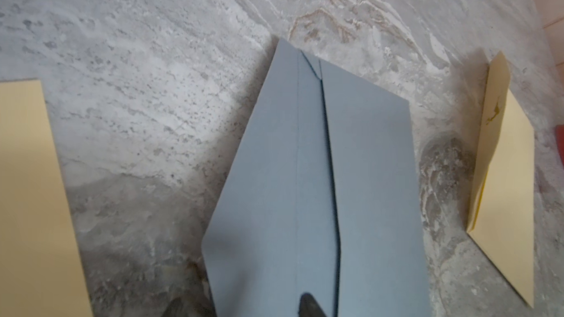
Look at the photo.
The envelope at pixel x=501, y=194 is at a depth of 10in.
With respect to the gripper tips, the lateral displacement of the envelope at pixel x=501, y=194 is 10in right.
